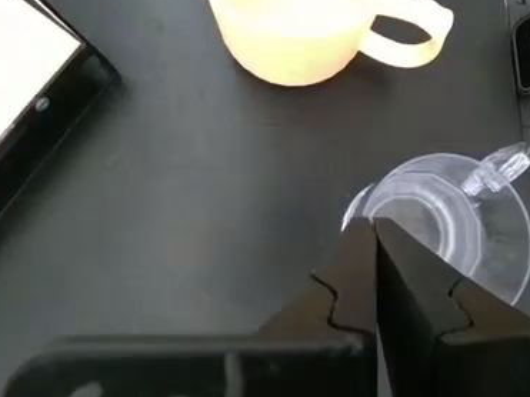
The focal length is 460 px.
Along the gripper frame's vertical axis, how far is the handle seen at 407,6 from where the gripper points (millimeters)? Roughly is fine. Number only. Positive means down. -50
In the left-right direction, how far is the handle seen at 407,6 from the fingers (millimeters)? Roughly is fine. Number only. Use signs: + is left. -23
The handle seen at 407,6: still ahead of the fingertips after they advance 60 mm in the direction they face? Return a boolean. true
